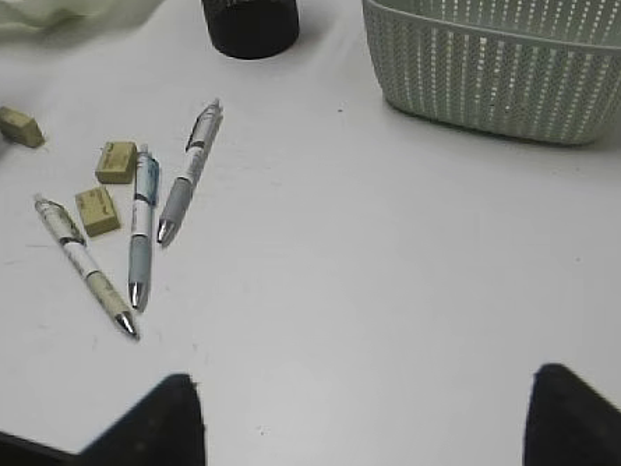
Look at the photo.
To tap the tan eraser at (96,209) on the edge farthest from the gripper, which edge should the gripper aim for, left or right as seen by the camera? left
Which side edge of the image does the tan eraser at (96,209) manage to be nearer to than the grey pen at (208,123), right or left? left
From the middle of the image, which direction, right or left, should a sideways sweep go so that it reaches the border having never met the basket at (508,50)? left
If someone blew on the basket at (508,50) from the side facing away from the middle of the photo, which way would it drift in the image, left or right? left
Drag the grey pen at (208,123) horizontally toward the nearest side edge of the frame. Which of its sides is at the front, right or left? left
